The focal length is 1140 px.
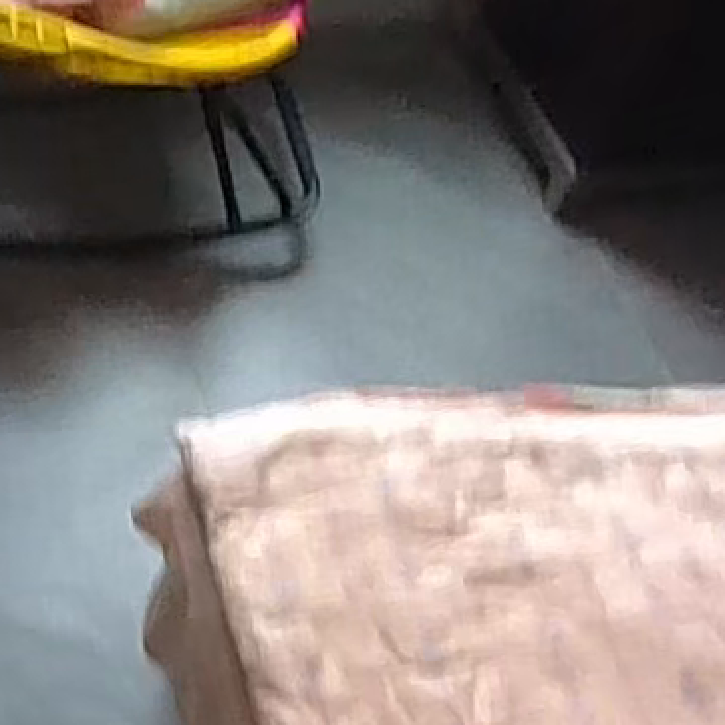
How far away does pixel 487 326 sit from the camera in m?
2.102

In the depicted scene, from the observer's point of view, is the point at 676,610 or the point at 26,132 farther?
the point at 26,132

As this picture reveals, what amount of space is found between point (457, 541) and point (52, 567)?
739 mm

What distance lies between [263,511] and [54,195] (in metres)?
1.080

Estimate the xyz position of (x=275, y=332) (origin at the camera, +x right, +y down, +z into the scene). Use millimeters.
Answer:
(-155, -50, 1989)

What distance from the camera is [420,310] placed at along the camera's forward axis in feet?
6.898

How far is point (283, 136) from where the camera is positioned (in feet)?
6.839

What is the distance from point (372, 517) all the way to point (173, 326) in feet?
3.214

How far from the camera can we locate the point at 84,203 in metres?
1.898

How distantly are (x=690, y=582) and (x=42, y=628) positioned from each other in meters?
0.838

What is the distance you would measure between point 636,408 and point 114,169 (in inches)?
40.17

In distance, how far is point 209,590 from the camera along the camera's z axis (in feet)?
3.232

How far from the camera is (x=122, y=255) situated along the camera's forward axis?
1953mm

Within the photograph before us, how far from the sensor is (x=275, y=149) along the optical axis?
207.9 cm

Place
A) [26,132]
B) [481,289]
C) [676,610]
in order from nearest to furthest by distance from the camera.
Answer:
[676,610]
[26,132]
[481,289]

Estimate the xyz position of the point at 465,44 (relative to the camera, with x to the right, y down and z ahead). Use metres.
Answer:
(0.207, -0.674, 2.573)

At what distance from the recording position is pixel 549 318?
209.9 cm

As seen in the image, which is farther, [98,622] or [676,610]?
[98,622]

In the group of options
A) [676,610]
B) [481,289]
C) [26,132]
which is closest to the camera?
[676,610]

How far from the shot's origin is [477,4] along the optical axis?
8.226 ft

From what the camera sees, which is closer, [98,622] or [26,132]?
[98,622]

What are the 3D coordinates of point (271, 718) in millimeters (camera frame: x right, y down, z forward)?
(-71, 279, 875)

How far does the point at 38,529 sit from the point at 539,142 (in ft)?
4.076
